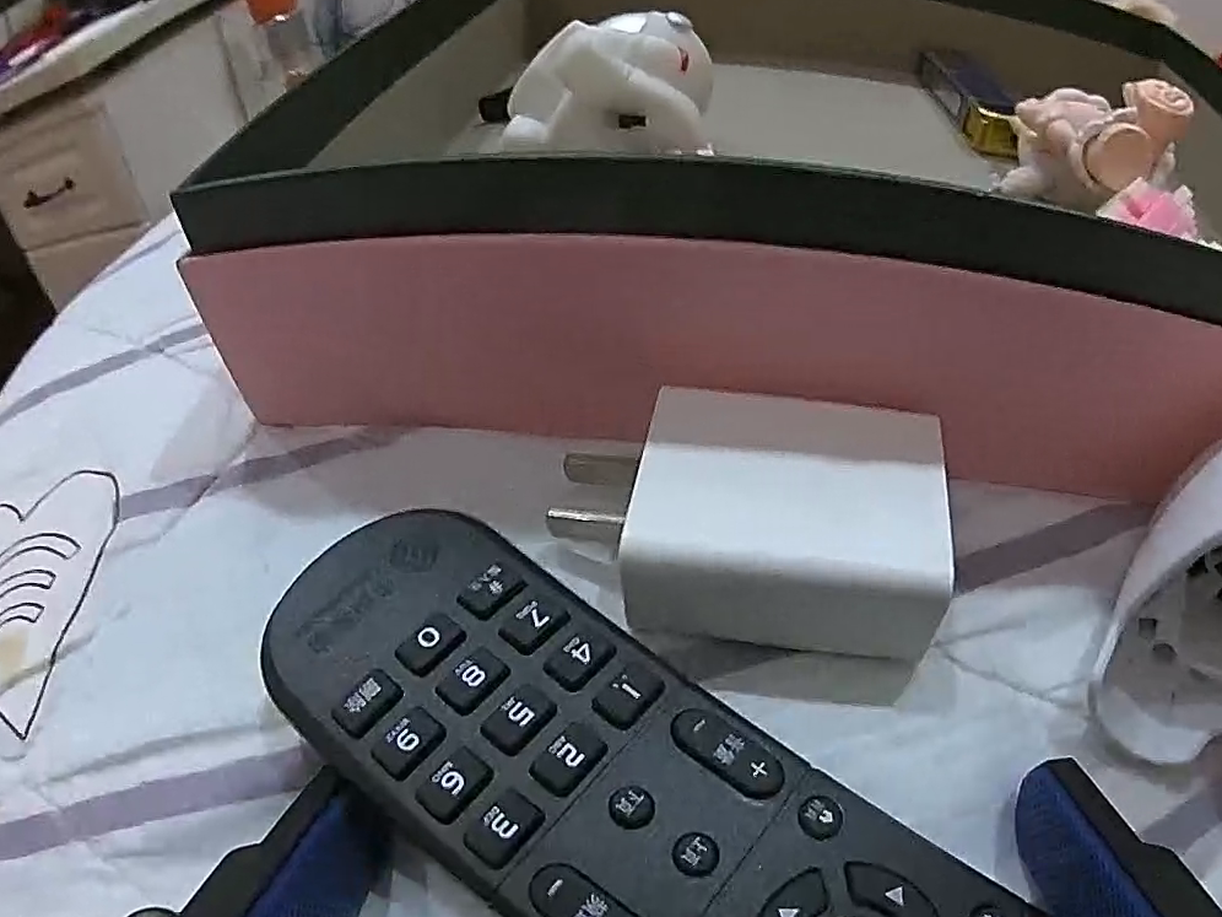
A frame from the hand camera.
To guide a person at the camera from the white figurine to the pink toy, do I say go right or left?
Right
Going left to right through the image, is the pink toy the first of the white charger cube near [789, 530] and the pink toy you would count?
No
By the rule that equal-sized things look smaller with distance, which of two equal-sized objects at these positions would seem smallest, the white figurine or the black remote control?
The white figurine
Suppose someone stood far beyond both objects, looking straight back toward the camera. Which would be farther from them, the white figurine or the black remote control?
The black remote control
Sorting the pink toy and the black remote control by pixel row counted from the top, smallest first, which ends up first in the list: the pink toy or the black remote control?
The pink toy
